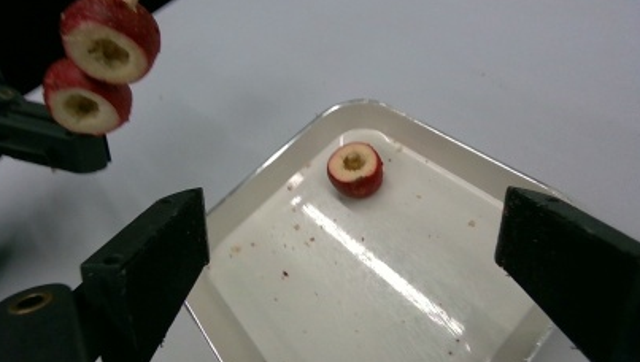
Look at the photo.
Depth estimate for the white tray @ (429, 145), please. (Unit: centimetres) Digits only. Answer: 18.5
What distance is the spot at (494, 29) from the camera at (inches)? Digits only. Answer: 9.3
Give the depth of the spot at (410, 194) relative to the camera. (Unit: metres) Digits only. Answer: 0.181
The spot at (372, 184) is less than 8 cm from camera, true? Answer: No
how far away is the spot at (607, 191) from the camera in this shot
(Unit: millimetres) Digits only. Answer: 157
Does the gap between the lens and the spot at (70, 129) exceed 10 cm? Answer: Yes
